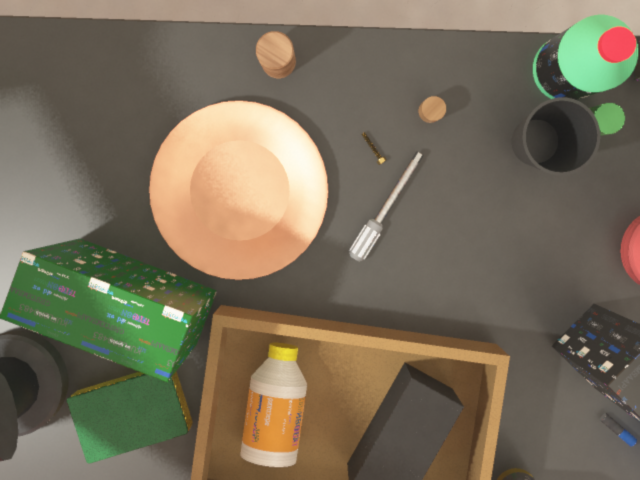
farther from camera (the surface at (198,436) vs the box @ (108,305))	surface at (198,436)
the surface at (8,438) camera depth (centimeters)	86.8
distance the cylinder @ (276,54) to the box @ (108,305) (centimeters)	29.4
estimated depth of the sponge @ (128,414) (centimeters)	101.9
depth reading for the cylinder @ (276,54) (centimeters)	94.9
